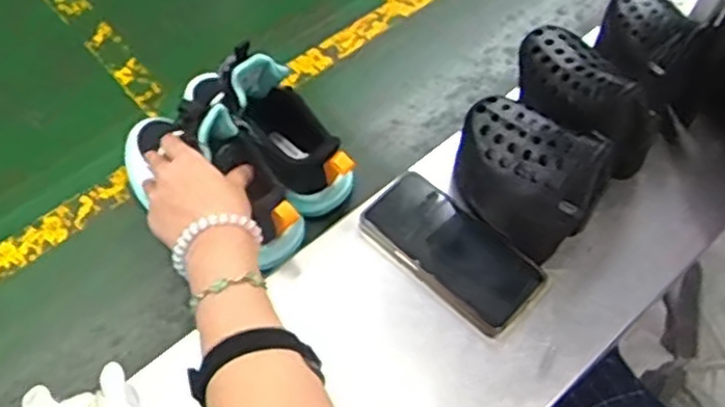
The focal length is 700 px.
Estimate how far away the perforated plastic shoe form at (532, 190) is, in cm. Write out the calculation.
Endpoints: (464, 121), (607, 182)
Real size ~ 13.4 cm
Apparent size = sqrt((607 - 464)**2 + (182 - 121)**2) = 155 px
Distance = focal length * real size / apparent size = 700 * 13.4 / 155 = 60.5 cm
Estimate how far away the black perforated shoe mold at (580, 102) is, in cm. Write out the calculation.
Endpoints: (521, 42), (649, 150)
Real size ~ 14.7 cm
Apparent size = sqrt((649 - 521)**2 + (150 - 42)**2) = 167 px
Distance = focal length * real size / apparent size = 700 * 14.7 / 167 = 61.6 cm
